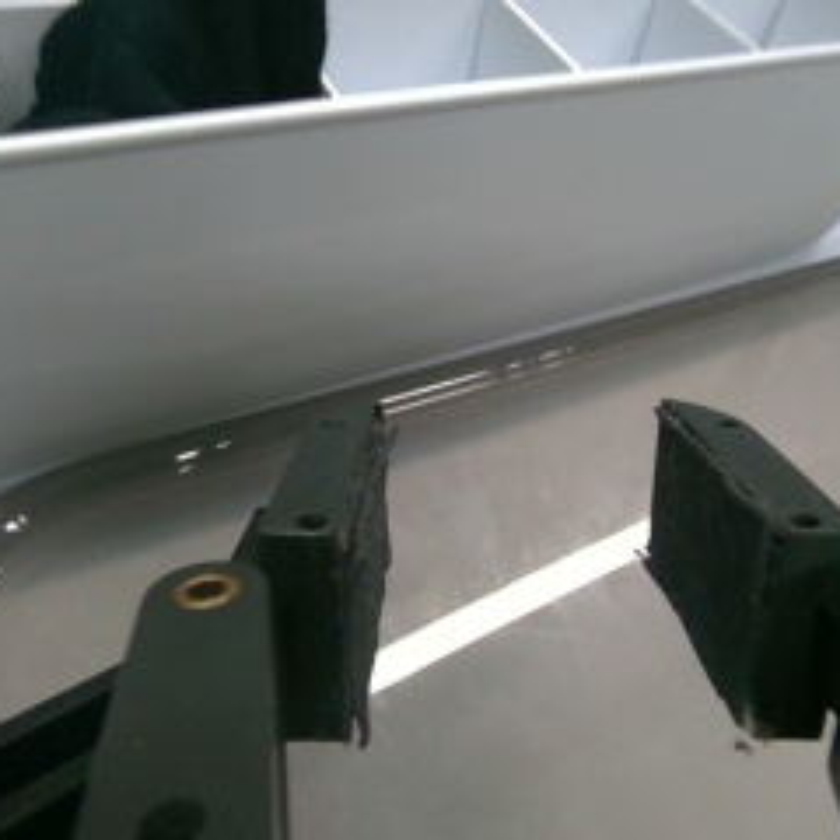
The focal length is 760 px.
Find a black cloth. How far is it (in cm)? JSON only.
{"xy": [138, 57], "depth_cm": 13.3}
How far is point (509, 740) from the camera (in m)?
0.135
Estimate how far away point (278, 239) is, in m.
0.127
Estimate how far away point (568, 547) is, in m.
0.162
